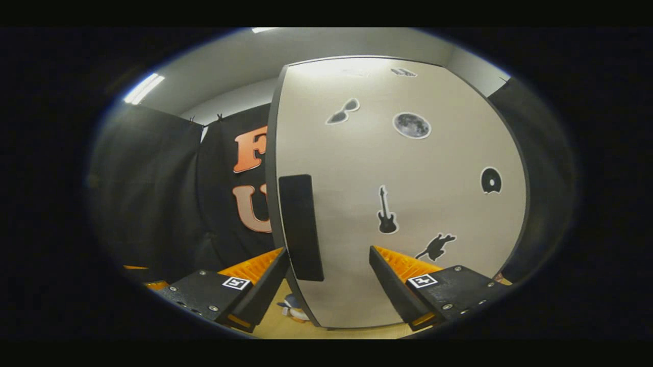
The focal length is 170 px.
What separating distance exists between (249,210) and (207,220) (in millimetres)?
413

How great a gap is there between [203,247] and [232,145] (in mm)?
891

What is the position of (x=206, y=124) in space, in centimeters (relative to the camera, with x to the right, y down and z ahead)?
(-114.5, -68.2, 110.6)

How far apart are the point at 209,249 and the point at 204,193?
45.8 centimetres

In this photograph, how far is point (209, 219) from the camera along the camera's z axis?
0.89 meters

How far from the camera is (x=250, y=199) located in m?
0.85

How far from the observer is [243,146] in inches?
38.08

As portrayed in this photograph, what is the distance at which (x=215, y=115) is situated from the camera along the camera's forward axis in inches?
45.41

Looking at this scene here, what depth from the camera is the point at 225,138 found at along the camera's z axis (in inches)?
41.01

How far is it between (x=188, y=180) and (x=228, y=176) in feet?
1.31

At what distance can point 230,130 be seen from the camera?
3.486ft

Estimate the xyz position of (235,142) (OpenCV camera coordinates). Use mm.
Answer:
(-692, -381, 1041)

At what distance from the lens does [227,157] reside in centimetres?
100.7

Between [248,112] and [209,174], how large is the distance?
657 mm

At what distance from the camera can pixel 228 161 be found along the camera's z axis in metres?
1.00

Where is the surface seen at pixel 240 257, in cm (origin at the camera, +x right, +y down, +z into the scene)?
(-57.7, 52.6, 87.7)

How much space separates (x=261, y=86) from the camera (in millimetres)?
1332
